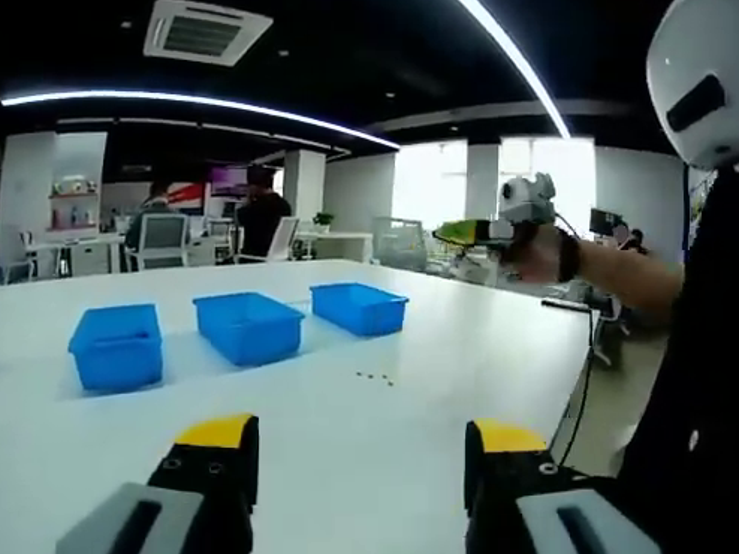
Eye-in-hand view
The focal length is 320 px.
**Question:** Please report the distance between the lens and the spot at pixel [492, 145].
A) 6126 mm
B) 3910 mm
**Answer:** B)

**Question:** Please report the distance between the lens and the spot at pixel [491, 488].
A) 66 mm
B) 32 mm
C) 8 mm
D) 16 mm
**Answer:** A)

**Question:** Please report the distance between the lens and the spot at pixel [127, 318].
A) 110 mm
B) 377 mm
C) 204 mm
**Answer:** B)

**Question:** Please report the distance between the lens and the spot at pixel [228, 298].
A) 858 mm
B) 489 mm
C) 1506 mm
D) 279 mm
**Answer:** B)

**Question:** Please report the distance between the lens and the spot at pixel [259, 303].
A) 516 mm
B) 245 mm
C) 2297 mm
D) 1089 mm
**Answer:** A)

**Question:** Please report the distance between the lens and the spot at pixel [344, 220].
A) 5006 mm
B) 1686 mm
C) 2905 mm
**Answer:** A)

